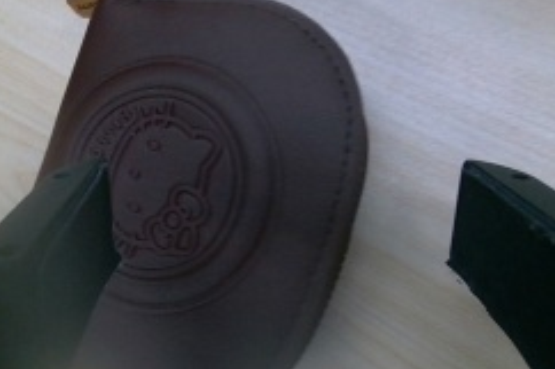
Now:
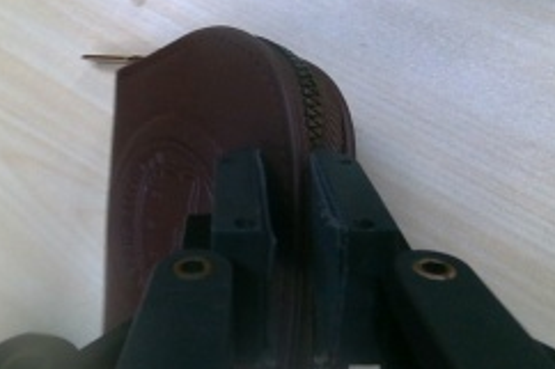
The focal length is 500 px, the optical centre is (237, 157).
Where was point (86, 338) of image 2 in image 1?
hidden
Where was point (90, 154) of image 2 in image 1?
[32, 113]
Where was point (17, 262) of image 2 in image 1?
out of view
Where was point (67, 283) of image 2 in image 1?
hidden
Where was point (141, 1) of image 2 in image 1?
out of view
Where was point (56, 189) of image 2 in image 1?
out of view
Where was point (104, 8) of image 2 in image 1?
out of view
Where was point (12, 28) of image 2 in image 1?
out of view
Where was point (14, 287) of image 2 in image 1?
out of view
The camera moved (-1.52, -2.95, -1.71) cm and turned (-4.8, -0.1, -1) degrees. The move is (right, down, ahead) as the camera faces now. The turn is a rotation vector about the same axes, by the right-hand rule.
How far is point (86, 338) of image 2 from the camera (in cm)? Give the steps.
Same point in image 1: hidden, so can't triangulate
Depth by eye ≈ 18.6 cm
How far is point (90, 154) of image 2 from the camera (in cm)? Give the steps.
Same point in image 1: (32, 113)
Lens distortion: small
With the camera's turn undone = (32, 113) rotated by (4.8, 0.1, 1) degrees = (32, 67)
Disparity in y = 67 - 154 = -87 px
Pixels from centre = 67 - 157 = -90 px
Depth = (focal length · move down - pixels from centre · move ahead) / disparity = (500 · (-2.95) - (-90) · (-1.71)) / (-87) = (-1475 - 153.9) / (-87) = -1628.9 / (-87) = 18.7 cm
